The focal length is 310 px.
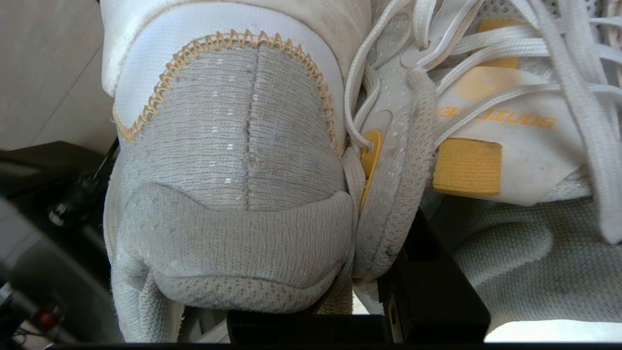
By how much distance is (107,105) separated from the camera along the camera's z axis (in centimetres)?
56.7
